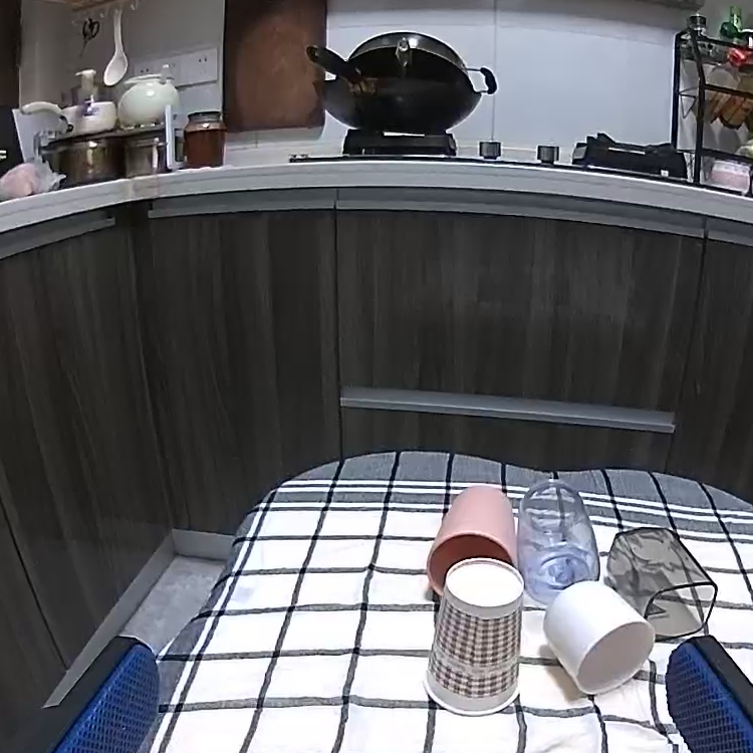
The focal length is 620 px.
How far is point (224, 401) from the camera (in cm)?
111.5
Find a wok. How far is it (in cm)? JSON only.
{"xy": [395, 86], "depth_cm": 95.5}
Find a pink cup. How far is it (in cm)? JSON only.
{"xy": [478, 526], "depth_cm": 49.5}
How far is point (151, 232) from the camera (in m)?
0.973
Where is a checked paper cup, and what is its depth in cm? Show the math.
Pixel: (472, 675)
Edge pixels: (435, 633), (520, 639)
Apparent size = sqrt((520 - 435)^2 + (639 - 633)^2) = 85 px
Actual size: about 5.7 cm
Depth = focal length * actual size / apparent size = 620 * 5.7 / 85 = 41.6 cm
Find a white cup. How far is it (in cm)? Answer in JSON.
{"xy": [600, 639], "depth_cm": 39.4}
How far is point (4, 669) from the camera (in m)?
0.722
